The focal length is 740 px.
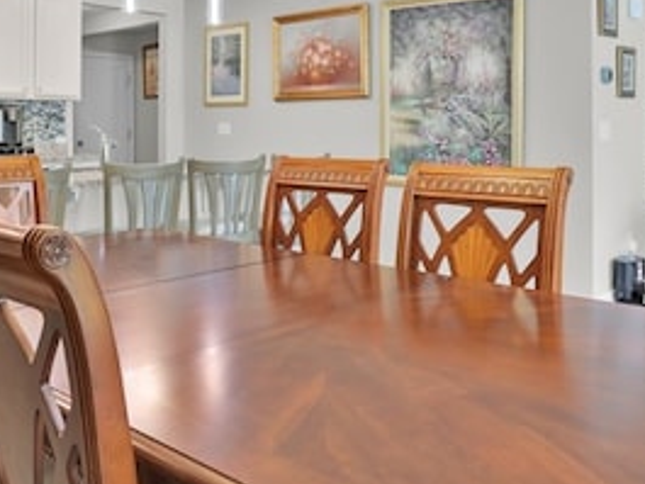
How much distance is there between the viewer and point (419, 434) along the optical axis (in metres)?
0.95

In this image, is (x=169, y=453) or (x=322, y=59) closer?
(x=169, y=453)

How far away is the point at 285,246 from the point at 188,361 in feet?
4.52

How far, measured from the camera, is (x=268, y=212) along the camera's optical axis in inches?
99.6

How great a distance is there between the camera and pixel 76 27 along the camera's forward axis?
5482mm

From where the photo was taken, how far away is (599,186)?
459 centimetres

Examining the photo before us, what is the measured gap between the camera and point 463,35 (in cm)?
489

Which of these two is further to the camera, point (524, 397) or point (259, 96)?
point (259, 96)

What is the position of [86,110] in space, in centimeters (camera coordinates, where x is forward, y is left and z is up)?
(837, 279, 156)

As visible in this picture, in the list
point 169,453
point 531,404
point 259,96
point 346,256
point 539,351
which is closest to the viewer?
point 169,453

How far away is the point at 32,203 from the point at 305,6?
12.4 feet

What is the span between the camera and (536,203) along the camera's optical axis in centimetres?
196

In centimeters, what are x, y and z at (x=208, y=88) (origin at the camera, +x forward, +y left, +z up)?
(653, 105, 141)

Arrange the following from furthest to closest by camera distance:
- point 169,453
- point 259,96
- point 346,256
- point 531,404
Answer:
point 259,96 > point 346,256 > point 531,404 > point 169,453

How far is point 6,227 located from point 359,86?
16.3 ft

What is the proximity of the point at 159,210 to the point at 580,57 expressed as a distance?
268 centimetres

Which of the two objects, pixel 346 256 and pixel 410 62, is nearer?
pixel 346 256

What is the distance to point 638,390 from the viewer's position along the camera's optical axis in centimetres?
112

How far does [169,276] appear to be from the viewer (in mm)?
1880

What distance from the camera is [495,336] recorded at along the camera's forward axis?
1.37 m

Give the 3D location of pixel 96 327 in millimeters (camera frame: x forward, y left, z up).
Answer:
(686, 211, -76)

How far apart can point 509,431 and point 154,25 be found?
313 inches

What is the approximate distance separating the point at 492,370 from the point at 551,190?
34.7 inches
